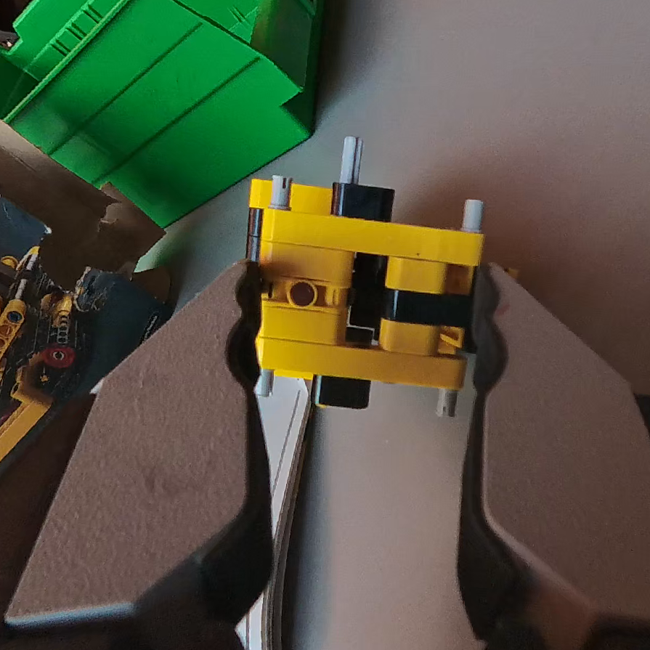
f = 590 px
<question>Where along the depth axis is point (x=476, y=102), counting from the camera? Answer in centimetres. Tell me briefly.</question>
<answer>From the viewpoint of this photo, point (x=476, y=102) is 22.8 cm away.</answer>
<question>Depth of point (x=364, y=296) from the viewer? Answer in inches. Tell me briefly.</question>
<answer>The estimated depth of point (x=364, y=296) from the camera is 6.0 in.</answer>
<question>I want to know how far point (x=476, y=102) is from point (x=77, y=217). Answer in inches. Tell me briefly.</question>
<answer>The distance from point (x=476, y=102) to point (x=77, y=217) is 7.9 in.</answer>
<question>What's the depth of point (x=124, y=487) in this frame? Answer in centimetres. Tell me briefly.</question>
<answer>The range from the camera to point (x=124, y=487) is 7.9 cm.</answer>
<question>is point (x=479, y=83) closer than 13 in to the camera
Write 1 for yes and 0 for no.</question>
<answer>1</answer>
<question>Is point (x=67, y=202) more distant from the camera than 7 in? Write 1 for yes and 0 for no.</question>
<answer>1</answer>
